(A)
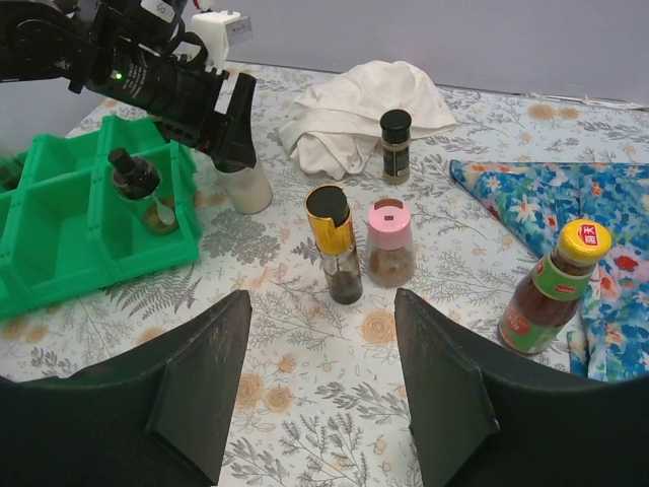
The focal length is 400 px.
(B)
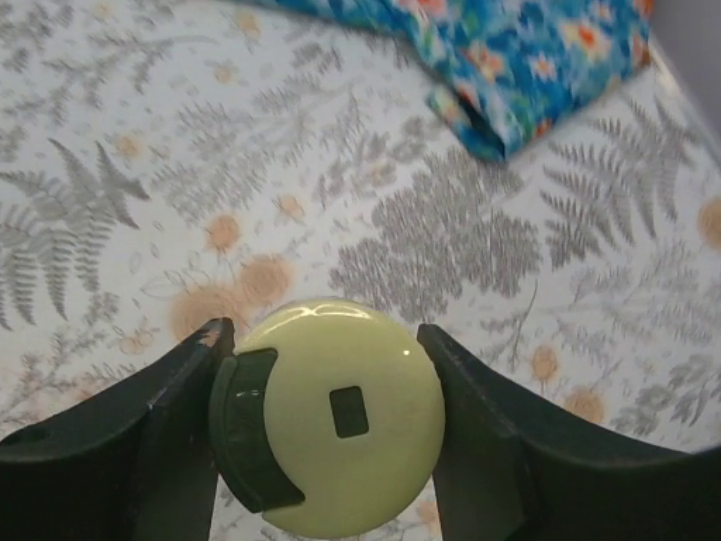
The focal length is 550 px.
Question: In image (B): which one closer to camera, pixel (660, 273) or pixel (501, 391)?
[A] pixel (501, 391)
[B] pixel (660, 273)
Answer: [A]

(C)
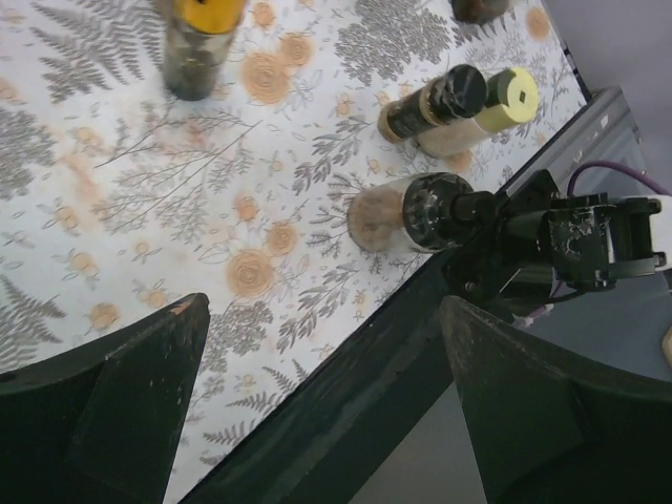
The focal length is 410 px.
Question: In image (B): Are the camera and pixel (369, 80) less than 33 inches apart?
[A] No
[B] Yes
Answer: [B]

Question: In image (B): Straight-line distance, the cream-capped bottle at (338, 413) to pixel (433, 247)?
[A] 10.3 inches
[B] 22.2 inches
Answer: [A]

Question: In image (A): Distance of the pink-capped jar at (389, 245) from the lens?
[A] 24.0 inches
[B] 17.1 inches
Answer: [B]

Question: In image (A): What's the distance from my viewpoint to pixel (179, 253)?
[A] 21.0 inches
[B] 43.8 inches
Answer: [A]

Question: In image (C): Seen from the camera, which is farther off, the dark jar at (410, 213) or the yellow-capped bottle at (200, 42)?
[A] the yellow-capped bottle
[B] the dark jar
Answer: [B]

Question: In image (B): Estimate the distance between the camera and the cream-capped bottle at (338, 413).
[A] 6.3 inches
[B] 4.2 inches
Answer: [B]

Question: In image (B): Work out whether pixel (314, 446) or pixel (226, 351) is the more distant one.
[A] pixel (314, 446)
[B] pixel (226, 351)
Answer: [B]

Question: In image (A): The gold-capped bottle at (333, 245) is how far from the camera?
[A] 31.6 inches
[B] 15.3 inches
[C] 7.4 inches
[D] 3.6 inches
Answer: [B]

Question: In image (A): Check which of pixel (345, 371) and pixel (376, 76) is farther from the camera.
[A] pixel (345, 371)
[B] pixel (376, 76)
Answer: [B]

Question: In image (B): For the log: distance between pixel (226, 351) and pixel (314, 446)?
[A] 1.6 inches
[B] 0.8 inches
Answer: [A]

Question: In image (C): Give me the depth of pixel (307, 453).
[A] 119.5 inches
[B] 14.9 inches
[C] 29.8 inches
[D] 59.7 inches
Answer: [B]

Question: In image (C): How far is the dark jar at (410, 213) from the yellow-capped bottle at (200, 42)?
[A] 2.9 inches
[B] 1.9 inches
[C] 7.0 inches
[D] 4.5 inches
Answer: [C]

